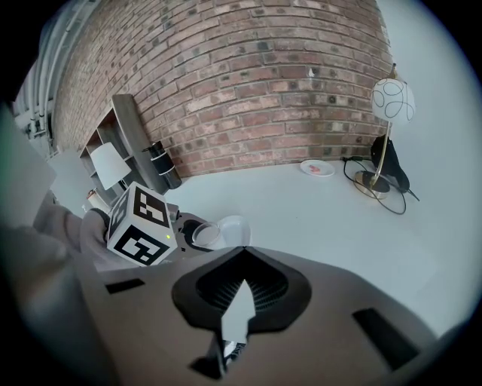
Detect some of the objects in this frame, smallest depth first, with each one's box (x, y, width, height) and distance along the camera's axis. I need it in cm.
- white plate: [218, 216, 33, 31]; 29.2 cm
- white plate: [300, 160, 35, 17]; 45.0 cm
- black cylindrical bottle: [143, 141, 39, 48]; 45.5 cm

